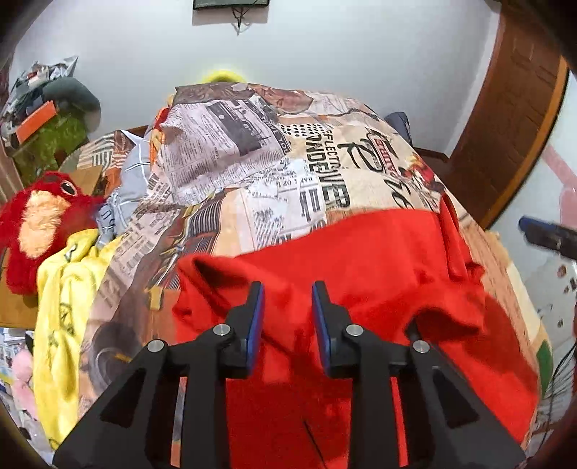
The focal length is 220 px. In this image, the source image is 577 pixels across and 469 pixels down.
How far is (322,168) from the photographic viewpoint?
46.5 cm

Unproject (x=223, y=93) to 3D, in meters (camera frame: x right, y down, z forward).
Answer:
(-0.165, -0.356, 0.465)

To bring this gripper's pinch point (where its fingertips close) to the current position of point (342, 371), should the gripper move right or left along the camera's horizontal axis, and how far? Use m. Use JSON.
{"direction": "right", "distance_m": 0.019}

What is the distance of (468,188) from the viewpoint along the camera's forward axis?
4.996 ft

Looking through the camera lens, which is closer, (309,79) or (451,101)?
(309,79)

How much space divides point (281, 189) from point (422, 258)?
0.808 feet

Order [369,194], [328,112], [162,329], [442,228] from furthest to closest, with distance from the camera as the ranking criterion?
[328,112], [369,194], [442,228], [162,329]

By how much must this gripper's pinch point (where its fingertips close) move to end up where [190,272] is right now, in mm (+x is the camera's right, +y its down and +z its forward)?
(-92, 1, 62)

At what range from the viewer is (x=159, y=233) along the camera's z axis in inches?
13.55

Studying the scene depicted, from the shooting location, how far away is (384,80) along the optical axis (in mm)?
1146

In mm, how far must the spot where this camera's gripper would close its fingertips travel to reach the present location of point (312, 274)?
126

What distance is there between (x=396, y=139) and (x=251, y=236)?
529mm

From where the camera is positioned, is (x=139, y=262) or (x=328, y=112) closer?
(x=139, y=262)

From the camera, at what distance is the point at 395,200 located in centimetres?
35.2

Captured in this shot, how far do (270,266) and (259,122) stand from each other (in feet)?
1.222

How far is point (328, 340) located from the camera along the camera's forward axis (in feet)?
0.247

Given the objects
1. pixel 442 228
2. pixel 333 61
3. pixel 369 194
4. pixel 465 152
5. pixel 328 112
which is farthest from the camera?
pixel 465 152

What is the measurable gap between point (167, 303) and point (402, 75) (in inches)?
69.56

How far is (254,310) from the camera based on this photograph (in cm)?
9.1

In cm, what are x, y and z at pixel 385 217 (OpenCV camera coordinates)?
(13.0, -2.4, 28.0)

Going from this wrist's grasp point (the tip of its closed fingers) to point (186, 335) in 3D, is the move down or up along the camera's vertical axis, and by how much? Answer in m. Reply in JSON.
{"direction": "down", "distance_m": 0.079}

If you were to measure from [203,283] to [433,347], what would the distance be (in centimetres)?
19.1

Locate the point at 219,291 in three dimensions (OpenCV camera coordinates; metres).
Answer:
(-0.068, 0.055, 0.206)

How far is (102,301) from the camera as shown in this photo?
0.645 feet

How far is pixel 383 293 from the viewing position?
225 millimetres

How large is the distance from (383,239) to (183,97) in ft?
1.686

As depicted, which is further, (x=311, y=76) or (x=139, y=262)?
(x=311, y=76)
